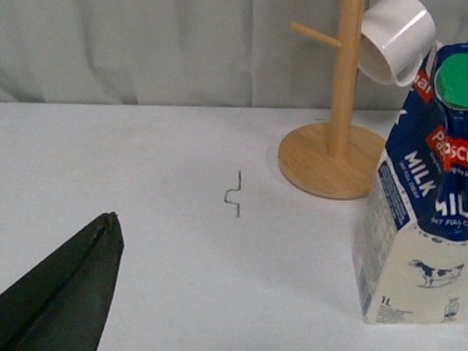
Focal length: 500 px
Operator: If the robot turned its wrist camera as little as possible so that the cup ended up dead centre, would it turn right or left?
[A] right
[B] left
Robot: A
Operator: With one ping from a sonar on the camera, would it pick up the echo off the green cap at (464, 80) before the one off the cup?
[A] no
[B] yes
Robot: B
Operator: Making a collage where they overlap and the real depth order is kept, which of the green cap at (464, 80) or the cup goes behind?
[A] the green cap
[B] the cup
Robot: B
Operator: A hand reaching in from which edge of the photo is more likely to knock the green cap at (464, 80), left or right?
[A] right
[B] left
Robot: A
